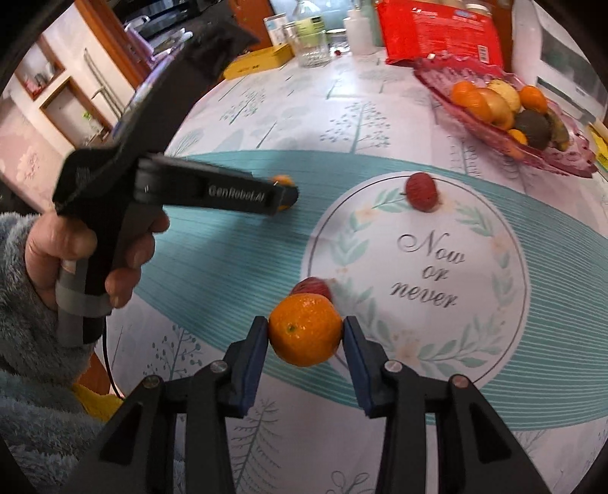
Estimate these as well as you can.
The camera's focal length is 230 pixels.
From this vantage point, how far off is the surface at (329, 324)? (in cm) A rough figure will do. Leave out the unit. 11
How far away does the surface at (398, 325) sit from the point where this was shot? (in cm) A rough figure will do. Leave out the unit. 15
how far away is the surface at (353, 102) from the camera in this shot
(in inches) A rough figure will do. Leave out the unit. 11
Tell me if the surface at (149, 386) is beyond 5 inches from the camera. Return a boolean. False
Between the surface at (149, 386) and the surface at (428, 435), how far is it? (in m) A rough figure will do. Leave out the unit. 0.17
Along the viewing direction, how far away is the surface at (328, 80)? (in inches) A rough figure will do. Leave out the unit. 13
